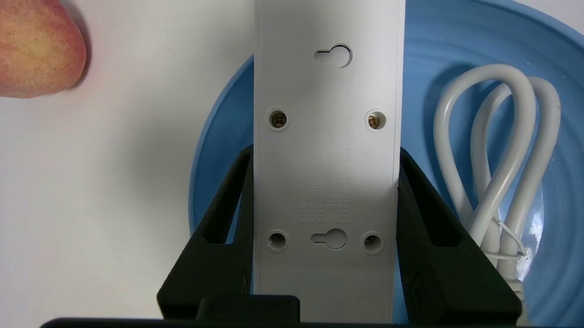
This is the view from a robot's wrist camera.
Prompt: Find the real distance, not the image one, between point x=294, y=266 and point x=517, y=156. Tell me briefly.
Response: 11.2 cm

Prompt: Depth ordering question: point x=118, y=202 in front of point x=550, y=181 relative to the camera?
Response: no

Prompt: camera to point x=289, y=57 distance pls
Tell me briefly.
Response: Roughly 10.1 cm.

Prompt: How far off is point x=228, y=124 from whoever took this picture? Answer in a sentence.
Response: It's about 18.0 cm away.

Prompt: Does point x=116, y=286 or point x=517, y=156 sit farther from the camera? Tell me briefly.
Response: Probably point x=116, y=286.

